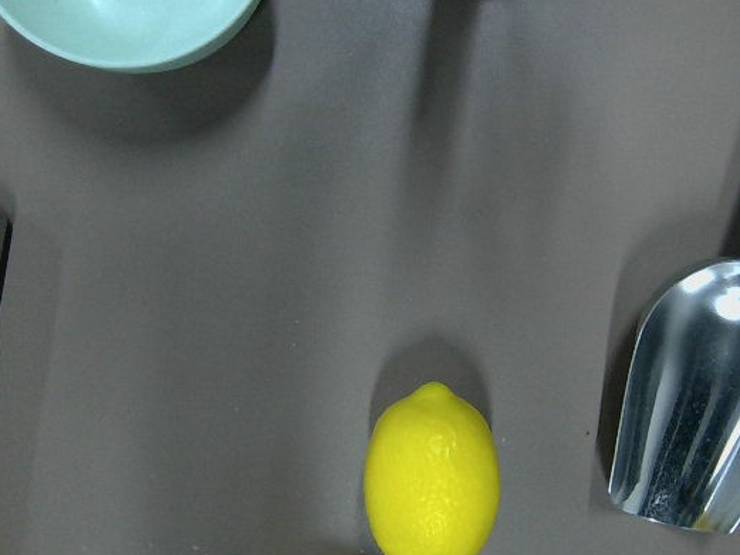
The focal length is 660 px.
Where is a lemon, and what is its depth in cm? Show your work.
Pixel: (431, 476)
Edge pixels: (364, 484), (499, 484)
Size in pixels = 499 - 364 = 135 px
Physical size ≈ 6.2 cm
Depth = focal length · physical size / size in pixels = 660 · 6.2 / 135 = 30.3 cm
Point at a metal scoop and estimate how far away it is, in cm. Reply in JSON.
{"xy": [733, 355], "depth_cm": 32.9}
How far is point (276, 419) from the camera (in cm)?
34.3
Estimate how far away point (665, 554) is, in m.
0.355
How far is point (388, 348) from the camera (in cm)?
34.8
